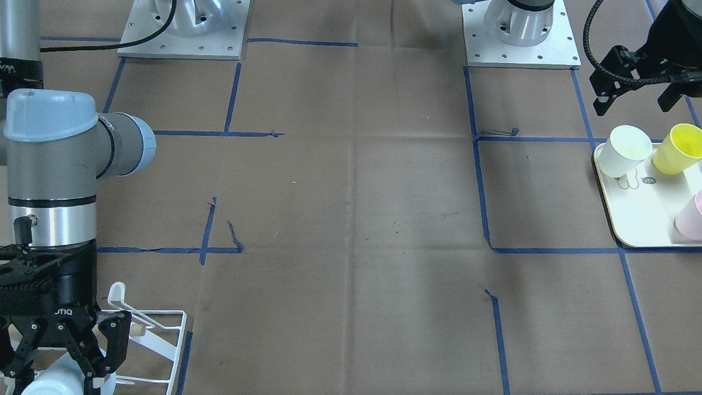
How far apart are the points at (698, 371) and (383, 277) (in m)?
0.521
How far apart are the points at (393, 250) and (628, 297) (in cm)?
40.5
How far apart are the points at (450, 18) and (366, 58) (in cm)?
22.6
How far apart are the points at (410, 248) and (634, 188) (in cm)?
45.2
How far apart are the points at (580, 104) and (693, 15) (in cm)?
56.3
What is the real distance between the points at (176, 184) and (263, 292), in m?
0.271
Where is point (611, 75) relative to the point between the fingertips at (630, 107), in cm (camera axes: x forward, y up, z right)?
-8.4, 2.5, -6.2
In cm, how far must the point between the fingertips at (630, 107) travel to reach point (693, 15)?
17.3
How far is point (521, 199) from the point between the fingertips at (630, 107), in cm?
31.3
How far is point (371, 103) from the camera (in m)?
1.013
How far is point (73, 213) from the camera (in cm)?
48.4
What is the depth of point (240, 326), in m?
0.781
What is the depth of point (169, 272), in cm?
82.1
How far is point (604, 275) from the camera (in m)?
0.859
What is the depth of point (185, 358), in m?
0.756
